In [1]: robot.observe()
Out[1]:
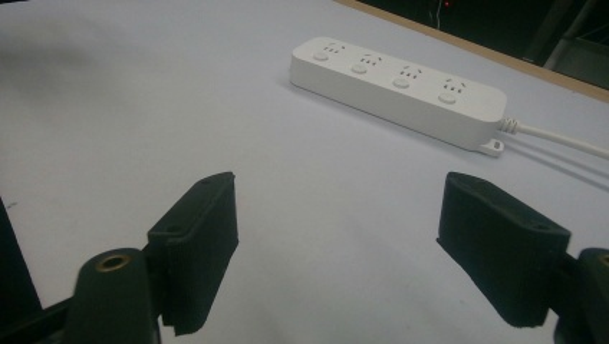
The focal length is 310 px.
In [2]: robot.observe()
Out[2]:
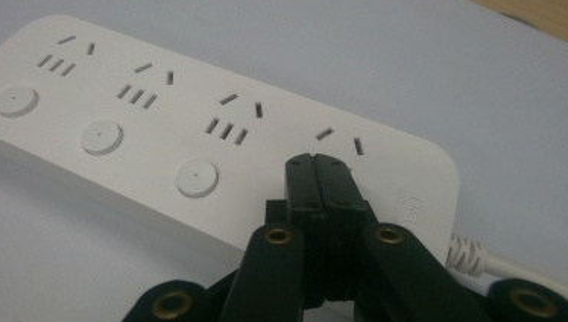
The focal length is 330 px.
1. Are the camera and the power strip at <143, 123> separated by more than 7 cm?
Yes
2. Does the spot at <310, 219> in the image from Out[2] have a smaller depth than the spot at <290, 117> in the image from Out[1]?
Yes
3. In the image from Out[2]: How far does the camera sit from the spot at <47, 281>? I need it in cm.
About 13 cm
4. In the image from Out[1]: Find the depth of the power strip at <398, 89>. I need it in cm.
About 27 cm
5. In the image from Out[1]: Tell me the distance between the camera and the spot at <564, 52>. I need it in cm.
About 137 cm
